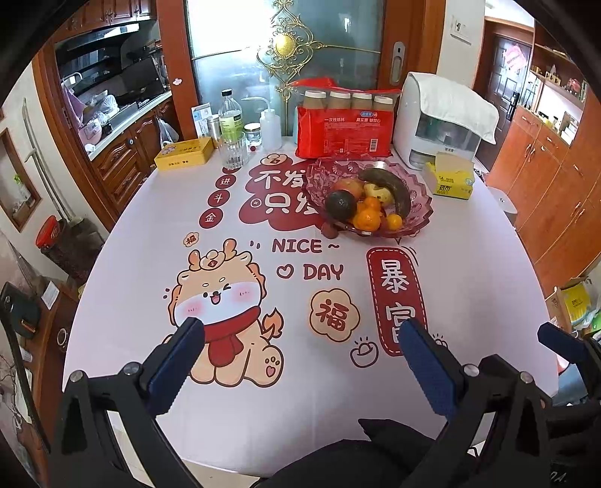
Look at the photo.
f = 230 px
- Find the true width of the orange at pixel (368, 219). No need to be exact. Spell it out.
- Two inches.
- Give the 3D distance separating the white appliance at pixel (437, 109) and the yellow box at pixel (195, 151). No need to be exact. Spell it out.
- Twenty-seven inches.
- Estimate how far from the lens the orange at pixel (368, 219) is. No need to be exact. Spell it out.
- Fourteen inches.
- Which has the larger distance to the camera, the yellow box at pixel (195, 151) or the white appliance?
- The yellow box.
